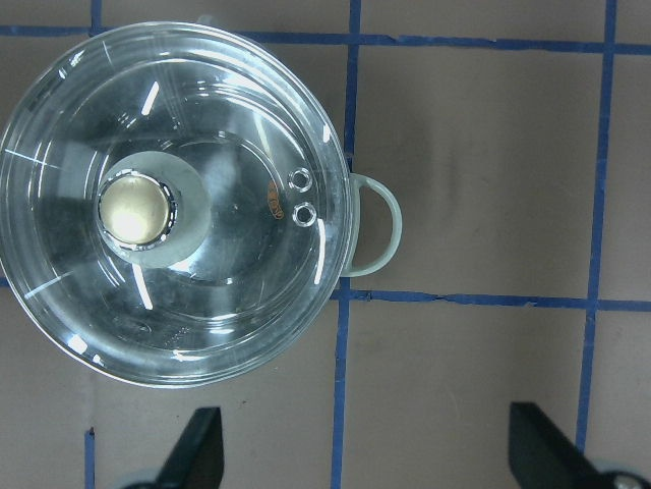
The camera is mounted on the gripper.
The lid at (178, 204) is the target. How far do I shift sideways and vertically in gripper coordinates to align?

left: 96 mm, up: 71 mm

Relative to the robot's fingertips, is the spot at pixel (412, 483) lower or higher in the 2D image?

lower

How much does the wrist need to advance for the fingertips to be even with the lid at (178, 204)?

112 mm

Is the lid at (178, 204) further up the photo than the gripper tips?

yes

